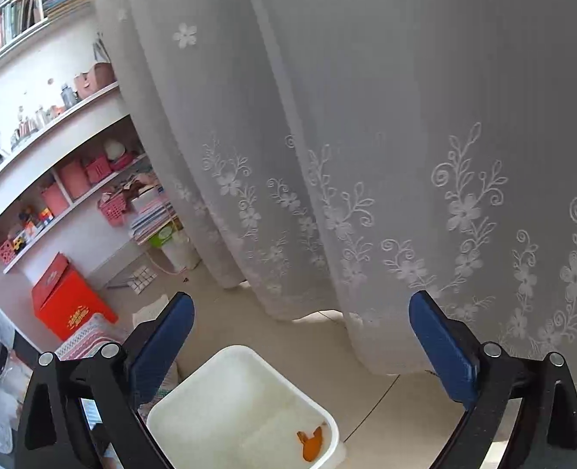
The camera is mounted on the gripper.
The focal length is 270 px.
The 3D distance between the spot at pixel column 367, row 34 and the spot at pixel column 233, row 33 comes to 23 centimeters.
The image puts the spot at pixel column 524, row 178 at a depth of 15 centimeters.
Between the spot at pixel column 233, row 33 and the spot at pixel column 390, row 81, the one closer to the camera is the spot at pixel column 390, row 81.
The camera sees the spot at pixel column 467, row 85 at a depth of 14 centimeters.
